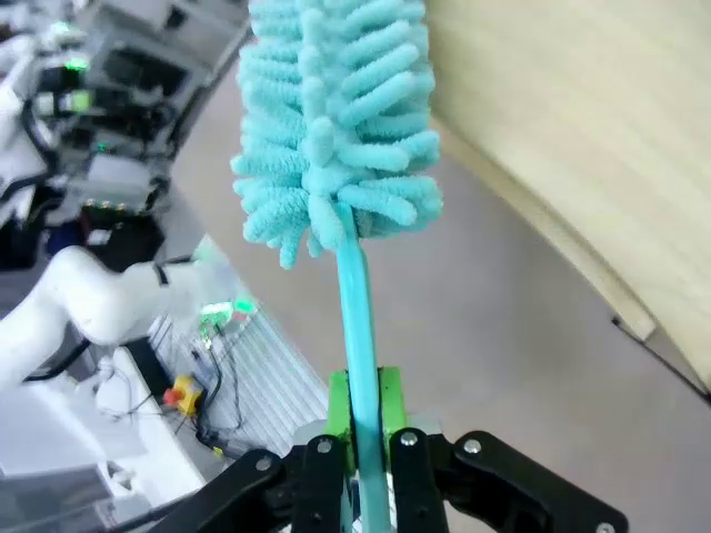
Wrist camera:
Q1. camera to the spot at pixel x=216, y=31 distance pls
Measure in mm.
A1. roughly 2005 mm

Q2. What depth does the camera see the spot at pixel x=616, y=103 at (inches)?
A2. roughly 5.7 in

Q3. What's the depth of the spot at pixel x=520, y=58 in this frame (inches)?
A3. roughly 6.5 in

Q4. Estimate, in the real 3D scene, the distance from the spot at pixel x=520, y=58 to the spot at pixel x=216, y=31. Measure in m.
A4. roughly 2.465 m

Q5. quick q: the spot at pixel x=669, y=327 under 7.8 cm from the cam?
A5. nope

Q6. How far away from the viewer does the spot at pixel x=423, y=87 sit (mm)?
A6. roughly 129 mm

